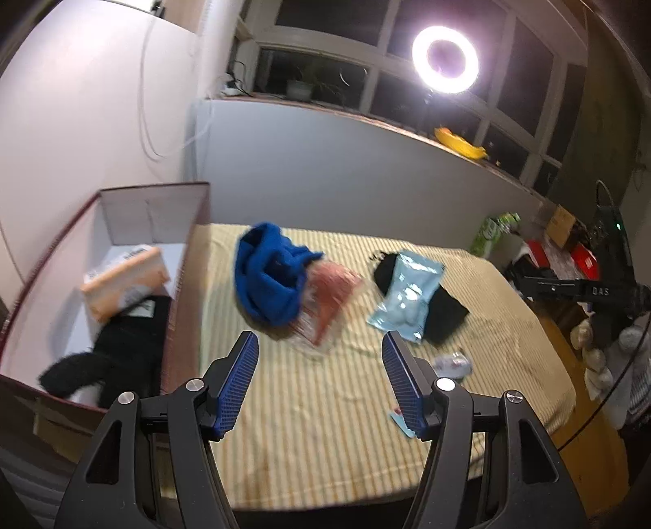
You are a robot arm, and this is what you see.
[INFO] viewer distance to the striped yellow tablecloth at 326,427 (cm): 19.3
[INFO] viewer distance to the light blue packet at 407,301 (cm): 30.7
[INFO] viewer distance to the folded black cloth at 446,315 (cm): 31.1
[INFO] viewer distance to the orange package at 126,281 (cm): 20.0
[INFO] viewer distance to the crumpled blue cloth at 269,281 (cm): 24.4
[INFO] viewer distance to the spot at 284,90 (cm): 107.5
